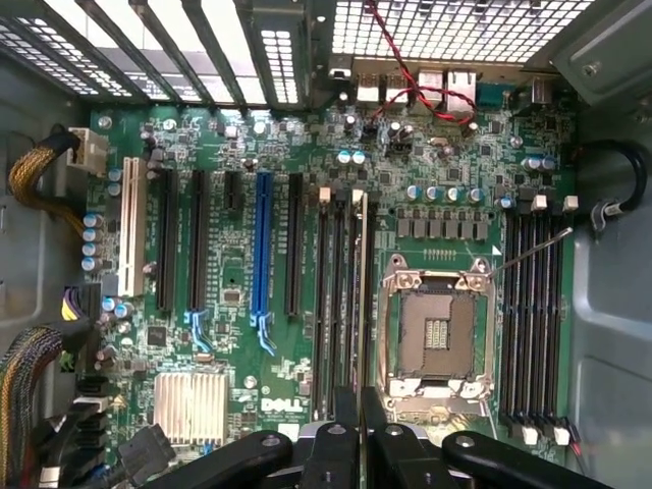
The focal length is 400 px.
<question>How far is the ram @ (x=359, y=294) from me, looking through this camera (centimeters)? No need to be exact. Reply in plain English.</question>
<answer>From the lens, the ram @ (x=359, y=294) is about 26 cm away.</answer>
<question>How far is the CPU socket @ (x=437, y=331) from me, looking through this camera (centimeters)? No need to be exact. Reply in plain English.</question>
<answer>From the lens, the CPU socket @ (x=437, y=331) is about 26 cm away.</answer>
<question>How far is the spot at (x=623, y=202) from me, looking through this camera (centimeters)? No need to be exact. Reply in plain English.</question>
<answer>From the lens, the spot at (x=623, y=202) is about 23 cm away.</answer>
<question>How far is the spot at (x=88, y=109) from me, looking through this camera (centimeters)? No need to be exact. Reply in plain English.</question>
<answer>From the lens, the spot at (x=88, y=109) is about 26 cm away.</answer>
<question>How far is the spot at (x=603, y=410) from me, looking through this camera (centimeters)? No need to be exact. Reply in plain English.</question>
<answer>From the lens, the spot at (x=603, y=410) is about 24 cm away.</answer>
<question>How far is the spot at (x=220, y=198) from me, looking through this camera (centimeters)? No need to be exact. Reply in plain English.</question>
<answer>From the lens, the spot at (x=220, y=198) is about 26 cm away.</answer>
